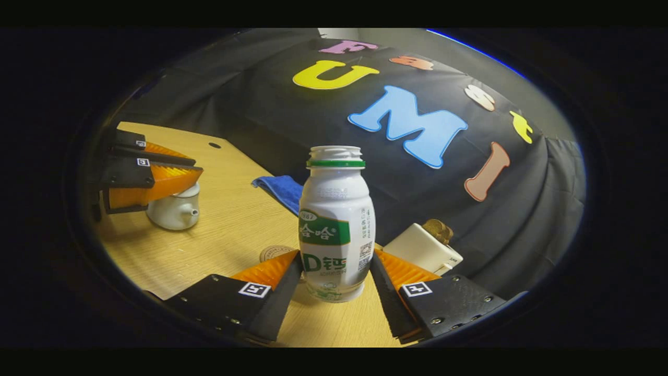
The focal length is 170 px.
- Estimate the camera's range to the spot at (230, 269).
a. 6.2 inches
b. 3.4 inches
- a. 6.2 inches
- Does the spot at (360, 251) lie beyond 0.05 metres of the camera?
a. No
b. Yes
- b. Yes
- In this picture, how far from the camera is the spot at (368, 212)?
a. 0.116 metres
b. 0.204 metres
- a. 0.116 metres
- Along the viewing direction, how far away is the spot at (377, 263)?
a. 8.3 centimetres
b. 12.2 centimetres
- b. 12.2 centimetres
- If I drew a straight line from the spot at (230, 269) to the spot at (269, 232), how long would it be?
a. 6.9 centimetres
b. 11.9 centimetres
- b. 11.9 centimetres
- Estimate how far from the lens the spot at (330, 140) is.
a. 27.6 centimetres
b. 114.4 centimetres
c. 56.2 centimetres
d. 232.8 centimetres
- c. 56.2 centimetres
